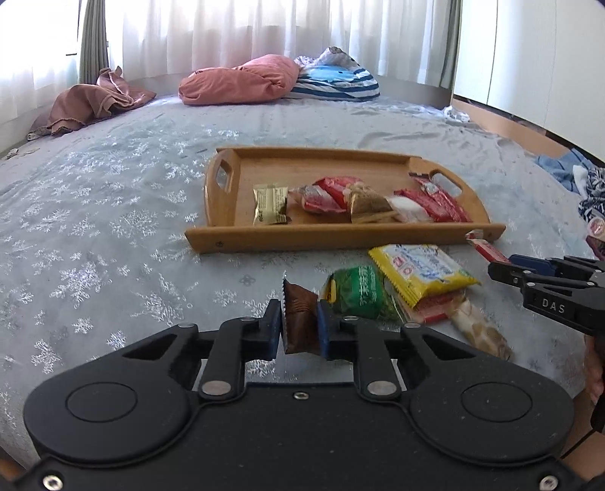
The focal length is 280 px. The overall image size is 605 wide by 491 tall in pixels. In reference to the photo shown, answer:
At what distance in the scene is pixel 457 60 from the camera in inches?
52.23

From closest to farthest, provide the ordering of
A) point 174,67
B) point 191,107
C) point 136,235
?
1. point 136,235
2. point 191,107
3. point 174,67

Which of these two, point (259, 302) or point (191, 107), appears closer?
point (259, 302)

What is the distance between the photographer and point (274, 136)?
538mm

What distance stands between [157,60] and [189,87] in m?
0.692

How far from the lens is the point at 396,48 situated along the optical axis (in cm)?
144.5

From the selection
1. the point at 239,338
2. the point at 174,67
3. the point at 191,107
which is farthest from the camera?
the point at 174,67

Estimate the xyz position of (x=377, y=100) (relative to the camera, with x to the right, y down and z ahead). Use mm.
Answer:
(416, -758, 1380)

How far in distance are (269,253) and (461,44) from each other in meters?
1.877

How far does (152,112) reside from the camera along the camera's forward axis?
0.942 m

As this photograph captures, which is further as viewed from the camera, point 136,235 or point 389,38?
point 389,38

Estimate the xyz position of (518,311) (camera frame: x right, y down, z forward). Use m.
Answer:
(0.213, 0.072, 0.209)

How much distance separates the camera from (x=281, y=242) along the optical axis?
0.870 feet

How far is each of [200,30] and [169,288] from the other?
1.728 meters

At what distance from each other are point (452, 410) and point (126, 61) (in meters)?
2.001

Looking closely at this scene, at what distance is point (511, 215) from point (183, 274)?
19.15 inches

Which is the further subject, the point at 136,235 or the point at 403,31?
the point at 403,31

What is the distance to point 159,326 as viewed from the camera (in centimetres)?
17.9

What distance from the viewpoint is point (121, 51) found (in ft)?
3.930

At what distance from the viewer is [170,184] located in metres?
0.365

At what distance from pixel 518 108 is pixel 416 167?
1.073m

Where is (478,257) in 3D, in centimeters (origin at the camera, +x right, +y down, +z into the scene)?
(20.8, 2.2, 28.5)

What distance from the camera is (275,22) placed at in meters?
1.319
